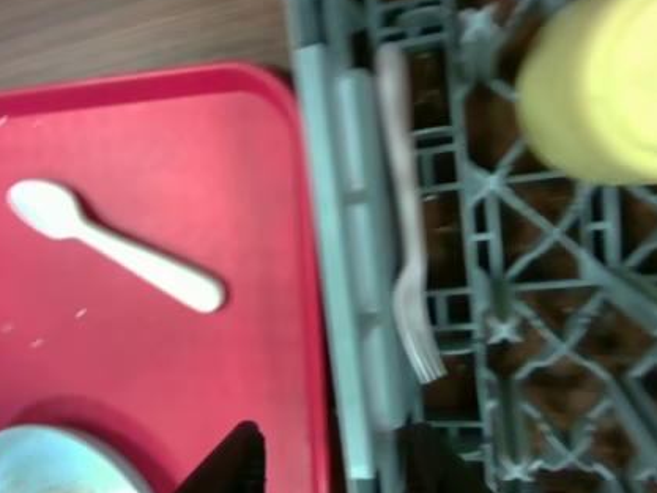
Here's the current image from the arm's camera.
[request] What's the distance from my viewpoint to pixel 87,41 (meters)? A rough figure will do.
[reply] 0.32m
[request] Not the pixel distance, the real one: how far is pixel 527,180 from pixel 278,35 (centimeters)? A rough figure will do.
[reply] 15cm
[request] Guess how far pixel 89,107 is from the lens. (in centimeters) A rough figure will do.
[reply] 32cm
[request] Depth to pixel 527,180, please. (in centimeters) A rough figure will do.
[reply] 24cm
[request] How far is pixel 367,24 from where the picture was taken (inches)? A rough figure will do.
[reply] 10in
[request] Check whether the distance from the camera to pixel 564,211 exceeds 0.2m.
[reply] yes
